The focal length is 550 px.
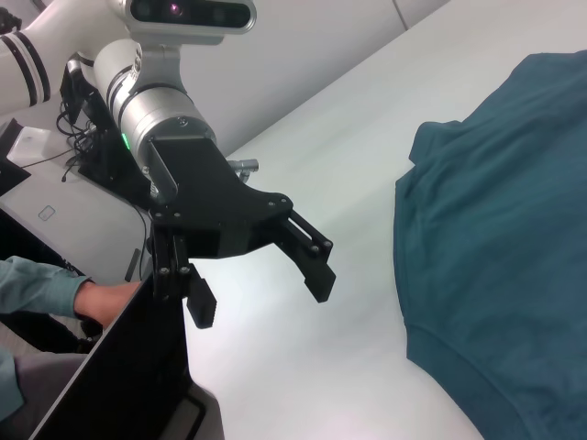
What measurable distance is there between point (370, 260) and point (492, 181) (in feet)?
0.38

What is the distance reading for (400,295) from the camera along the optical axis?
1.354ft

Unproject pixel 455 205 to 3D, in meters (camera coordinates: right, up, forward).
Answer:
(0.126, 0.013, 0.450)

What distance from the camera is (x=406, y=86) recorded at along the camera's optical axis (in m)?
0.66

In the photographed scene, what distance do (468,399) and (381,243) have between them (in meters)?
0.17

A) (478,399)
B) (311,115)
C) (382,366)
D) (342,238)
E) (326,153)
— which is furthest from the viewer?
(311,115)

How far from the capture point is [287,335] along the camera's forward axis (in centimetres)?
45.0

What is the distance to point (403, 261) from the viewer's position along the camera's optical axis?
0.44 metres

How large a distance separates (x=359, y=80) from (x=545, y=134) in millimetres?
342

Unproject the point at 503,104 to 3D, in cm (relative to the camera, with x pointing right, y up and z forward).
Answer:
(18.6, 10.7, 51.0)

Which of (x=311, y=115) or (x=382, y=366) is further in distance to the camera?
(x=311, y=115)

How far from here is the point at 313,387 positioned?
0.40 meters

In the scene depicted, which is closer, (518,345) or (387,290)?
(518,345)

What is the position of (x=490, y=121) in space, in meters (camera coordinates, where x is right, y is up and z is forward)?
(0.168, 0.089, 0.492)

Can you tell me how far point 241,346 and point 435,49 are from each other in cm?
44.1

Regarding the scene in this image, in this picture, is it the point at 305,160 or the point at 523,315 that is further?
the point at 305,160

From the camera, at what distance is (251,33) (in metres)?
0.77

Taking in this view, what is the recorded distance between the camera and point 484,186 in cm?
44.5

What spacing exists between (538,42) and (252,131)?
16.39 inches

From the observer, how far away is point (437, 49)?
2.238ft

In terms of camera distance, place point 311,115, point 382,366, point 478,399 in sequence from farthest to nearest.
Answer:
1. point 311,115
2. point 382,366
3. point 478,399

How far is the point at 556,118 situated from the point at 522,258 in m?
0.14

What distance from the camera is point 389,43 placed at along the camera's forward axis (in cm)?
82.1
